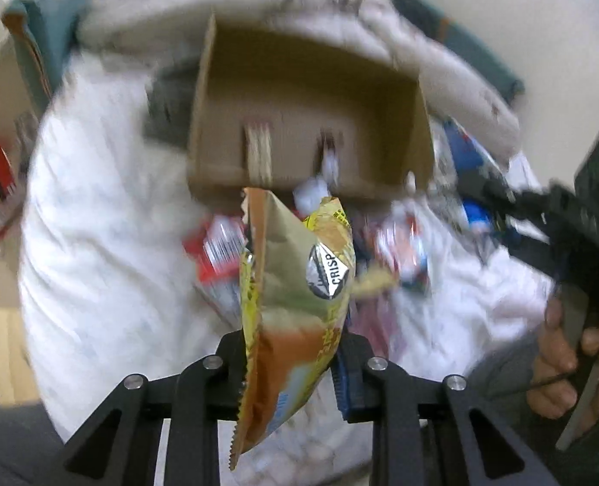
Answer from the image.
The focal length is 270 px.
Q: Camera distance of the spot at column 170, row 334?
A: 21.5 cm
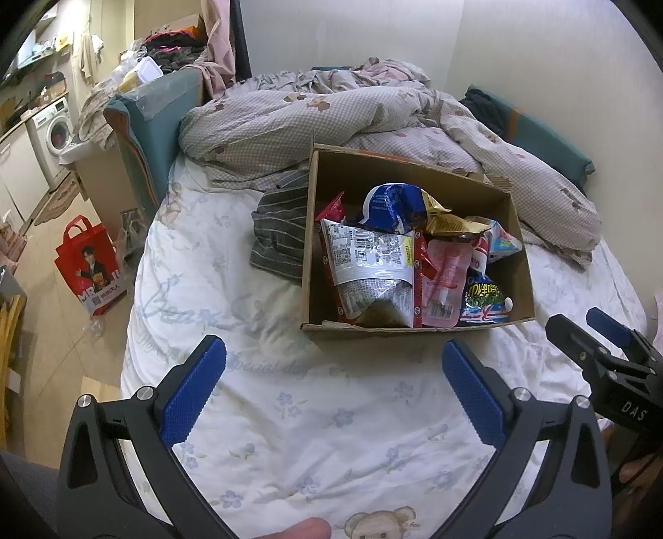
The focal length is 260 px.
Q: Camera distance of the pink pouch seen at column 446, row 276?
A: 28.0 cm
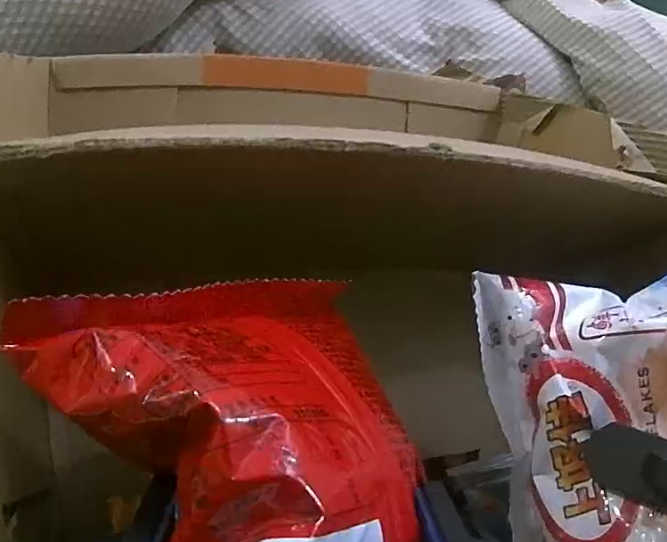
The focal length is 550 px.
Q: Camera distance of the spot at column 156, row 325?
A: 10.2 cm
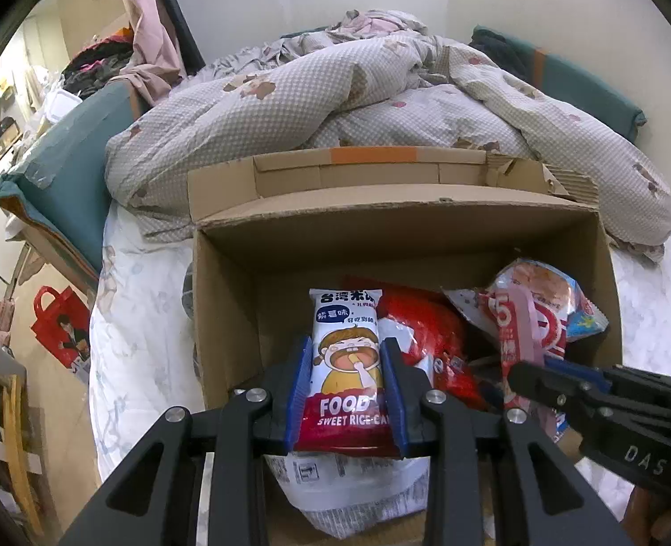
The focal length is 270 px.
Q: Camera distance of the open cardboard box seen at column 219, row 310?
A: 13.2 cm
